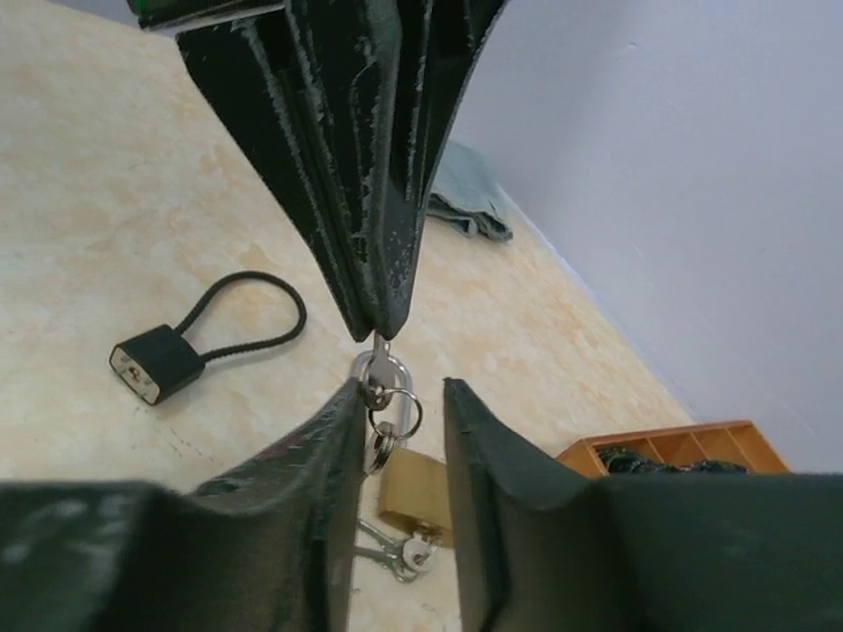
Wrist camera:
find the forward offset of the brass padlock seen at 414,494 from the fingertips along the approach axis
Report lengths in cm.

3.2

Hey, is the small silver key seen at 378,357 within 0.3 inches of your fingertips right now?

no

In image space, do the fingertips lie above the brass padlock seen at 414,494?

yes

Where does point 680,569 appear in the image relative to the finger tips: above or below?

below

